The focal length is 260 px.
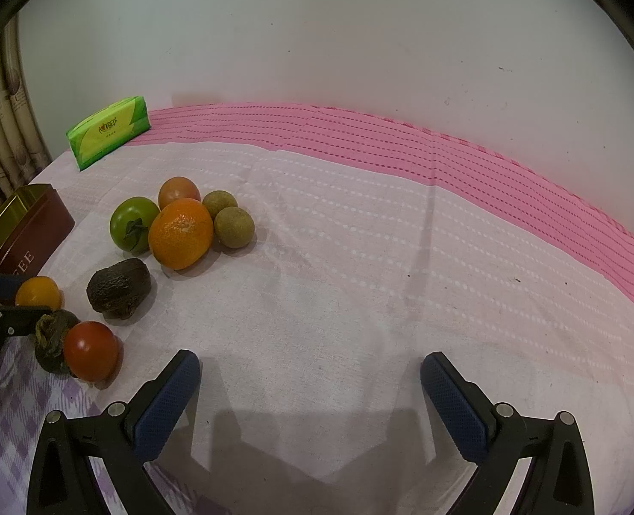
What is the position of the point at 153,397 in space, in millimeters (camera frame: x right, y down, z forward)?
(-52, 44, 63)

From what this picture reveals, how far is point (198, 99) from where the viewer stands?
1.190ft

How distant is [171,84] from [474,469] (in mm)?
596

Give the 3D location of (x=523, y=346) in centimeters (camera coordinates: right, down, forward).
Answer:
(12.1, 4.8, 11.1)

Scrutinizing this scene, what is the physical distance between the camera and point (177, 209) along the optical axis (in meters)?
0.126

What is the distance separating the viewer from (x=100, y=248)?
15.1 cm

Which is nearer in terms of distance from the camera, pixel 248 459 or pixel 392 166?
pixel 248 459

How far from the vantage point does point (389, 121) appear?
11.61 inches

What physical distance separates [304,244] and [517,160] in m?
0.326

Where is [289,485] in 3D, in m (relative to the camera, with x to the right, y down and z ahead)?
(-0.010, 0.088, 0.073)

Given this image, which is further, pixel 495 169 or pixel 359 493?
pixel 495 169

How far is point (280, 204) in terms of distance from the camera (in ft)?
0.585

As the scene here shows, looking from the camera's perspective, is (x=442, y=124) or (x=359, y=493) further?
(x=442, y=124)

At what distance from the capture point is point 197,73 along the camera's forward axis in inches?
12.81

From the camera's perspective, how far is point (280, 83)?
314 millimetres

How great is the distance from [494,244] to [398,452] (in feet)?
0.509

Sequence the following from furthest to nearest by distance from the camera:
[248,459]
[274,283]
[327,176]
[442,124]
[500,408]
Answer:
[442,124] → [327,176] → [274,283] → [248,459] → [500,408]

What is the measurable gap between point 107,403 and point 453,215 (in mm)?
251

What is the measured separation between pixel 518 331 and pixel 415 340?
0.072 m

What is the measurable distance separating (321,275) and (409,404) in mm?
79

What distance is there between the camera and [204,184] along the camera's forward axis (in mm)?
198

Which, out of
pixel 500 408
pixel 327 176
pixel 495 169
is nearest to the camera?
pixel 500 408

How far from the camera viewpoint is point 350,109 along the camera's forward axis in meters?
0.312
